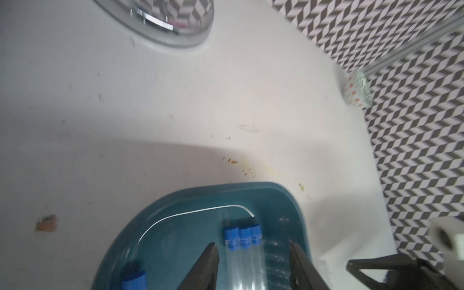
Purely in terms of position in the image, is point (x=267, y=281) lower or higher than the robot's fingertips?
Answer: lower
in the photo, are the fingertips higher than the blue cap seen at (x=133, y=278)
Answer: yes
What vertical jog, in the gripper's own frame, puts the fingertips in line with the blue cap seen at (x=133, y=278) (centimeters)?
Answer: down by 4.6
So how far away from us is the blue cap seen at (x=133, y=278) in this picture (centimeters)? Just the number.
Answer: 12.2
